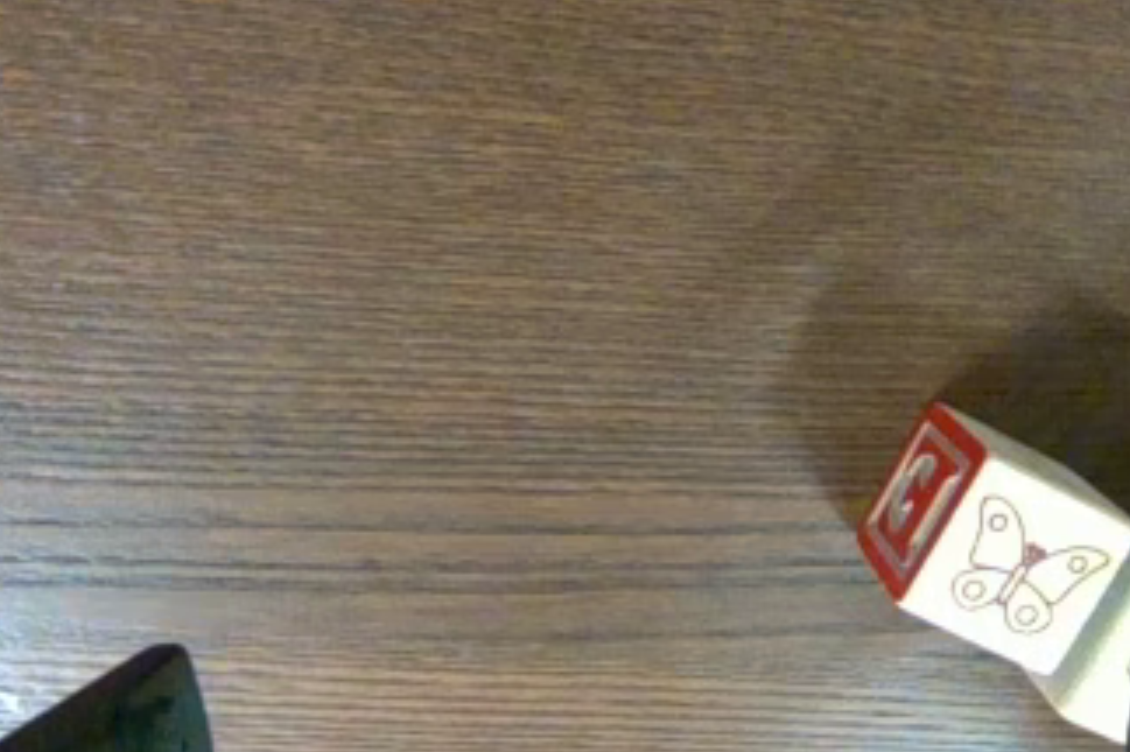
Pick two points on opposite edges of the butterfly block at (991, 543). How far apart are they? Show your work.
Physical span ≈ 3.9 cm
Edge pixels: (890, 486), (1100, 604)
Apparent span = √((1100 - 890)² + (604 - 486)²) = 241 px
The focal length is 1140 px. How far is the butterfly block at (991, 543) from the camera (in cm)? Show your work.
Distance = focal length · physical span / apparent span = 1140 · 3.9 / 241 = 18.4 cm
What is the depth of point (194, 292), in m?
0.192
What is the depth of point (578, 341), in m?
0.200
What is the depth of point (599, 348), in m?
0.201
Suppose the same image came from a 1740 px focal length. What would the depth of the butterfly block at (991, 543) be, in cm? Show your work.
Distance = focal length · physical span / apparent span = 1740 · 3.9 / 241 = 28.2 cm
